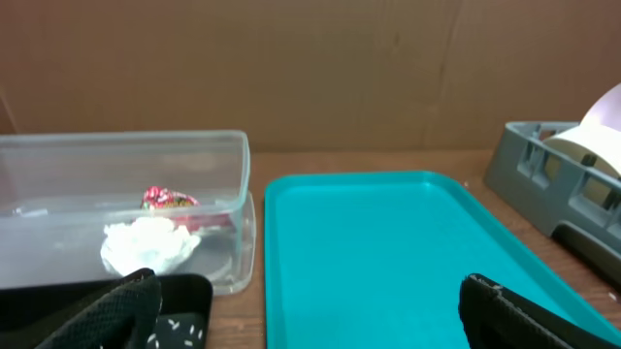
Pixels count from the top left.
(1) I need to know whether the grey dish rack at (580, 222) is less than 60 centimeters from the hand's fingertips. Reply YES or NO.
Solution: YES
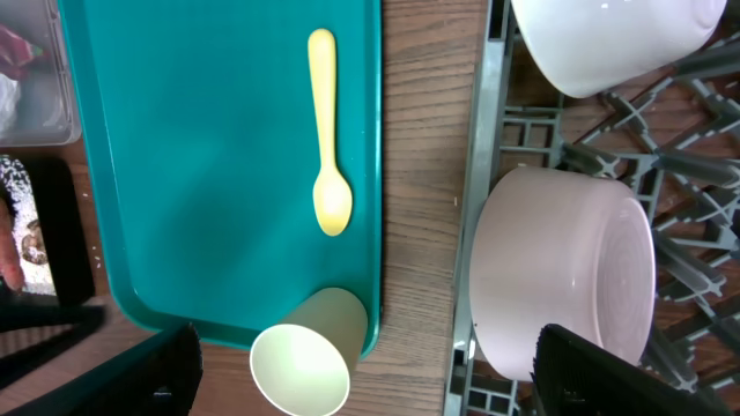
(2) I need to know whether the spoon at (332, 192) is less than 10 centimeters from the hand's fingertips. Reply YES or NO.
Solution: NO
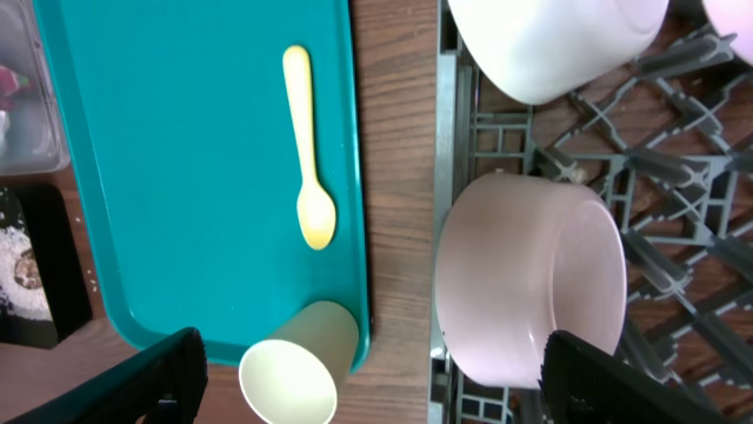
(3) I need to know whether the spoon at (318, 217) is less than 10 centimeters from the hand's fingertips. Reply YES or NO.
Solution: NO
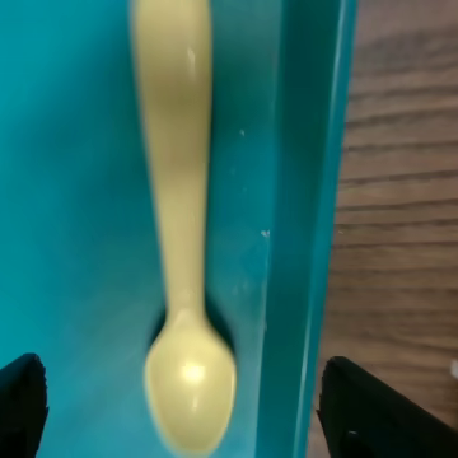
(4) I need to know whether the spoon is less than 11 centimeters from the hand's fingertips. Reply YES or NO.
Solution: YES
